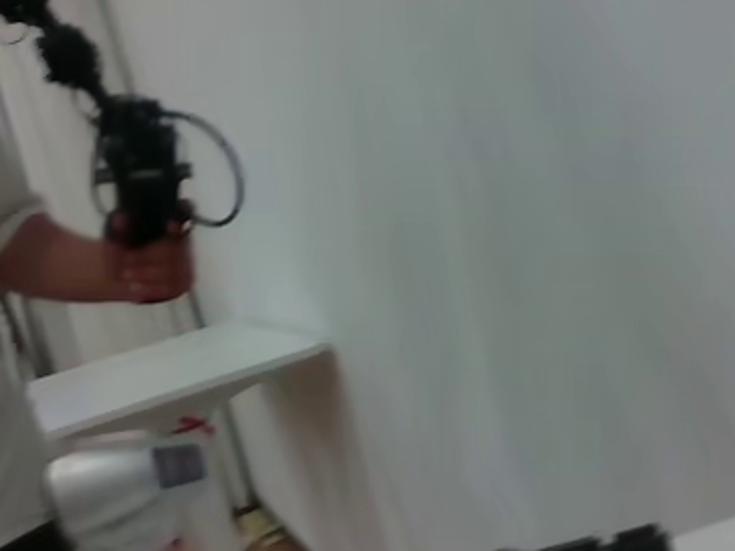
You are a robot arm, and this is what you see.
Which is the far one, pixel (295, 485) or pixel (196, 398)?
Pixel (295, 485) is further away.

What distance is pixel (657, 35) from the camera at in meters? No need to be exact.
0.9 metres from the camera.

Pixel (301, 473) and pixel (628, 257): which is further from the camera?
Probably pixel (301, 473).

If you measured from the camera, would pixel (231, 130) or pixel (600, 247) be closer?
Pixel (600, 247).

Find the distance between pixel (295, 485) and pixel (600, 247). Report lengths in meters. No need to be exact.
Around 1.8 metres.

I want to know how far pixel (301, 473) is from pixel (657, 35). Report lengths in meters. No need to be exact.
I get 1.9 metres.

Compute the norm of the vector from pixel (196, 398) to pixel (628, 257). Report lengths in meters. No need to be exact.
~1.3 metres

